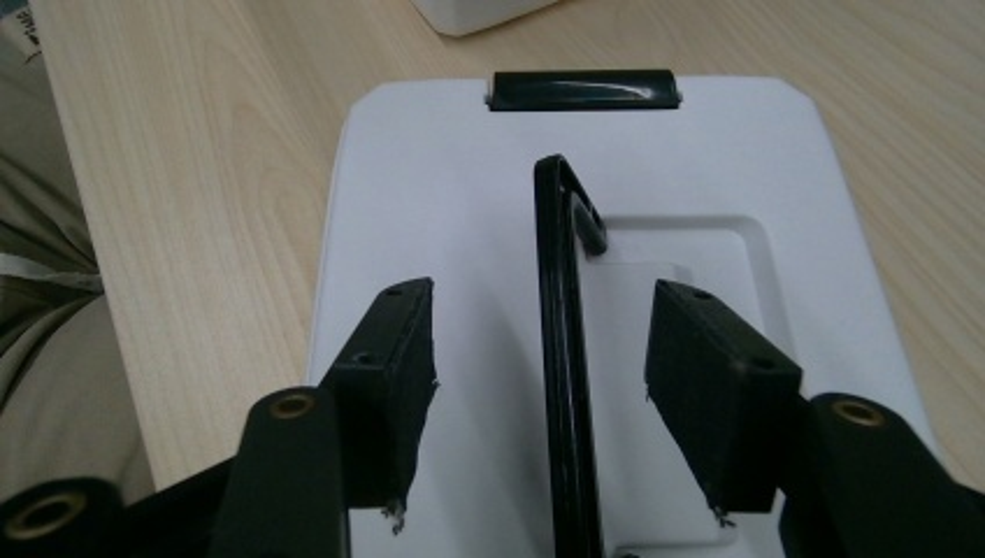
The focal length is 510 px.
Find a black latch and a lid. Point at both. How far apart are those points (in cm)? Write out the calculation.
Black latch: pixel (581, 91), depth ~ 17.9 cm
Lid: pixel (465, 175), depth ~ 17.2 cm
Gap across the image ~ 5.1 cm
Depth gap = 17.9 - 17.2 = 0.7 cm
Straight-line distance = sqrt(gap across the image**2 + depth gap**2) = sqrt(5.1**2 + 0.7**2) = 5.1 cm
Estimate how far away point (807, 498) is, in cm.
6.2
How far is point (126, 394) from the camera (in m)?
0.259
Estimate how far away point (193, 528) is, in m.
0.064
